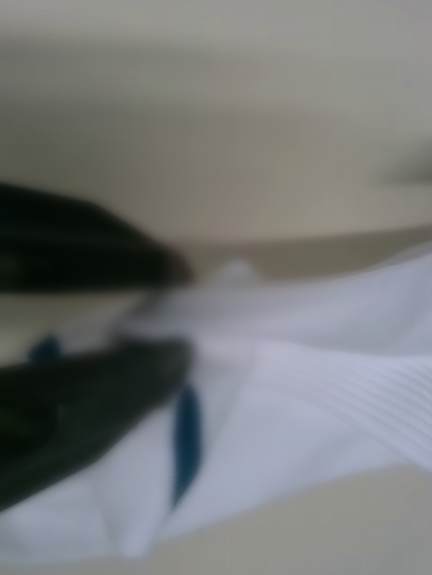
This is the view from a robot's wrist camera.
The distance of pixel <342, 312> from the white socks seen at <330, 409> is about 35 mm.
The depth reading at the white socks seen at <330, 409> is 127 mm.
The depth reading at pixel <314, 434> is 129 mm.
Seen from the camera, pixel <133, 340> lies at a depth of 87 mm.
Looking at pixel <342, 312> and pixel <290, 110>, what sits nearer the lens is pixel <342, 312>.
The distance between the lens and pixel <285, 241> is 137 mm.
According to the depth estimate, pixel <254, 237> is 133 mm from the camera.
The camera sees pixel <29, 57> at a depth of 111 mm.
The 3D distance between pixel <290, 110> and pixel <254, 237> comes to 47 mm.
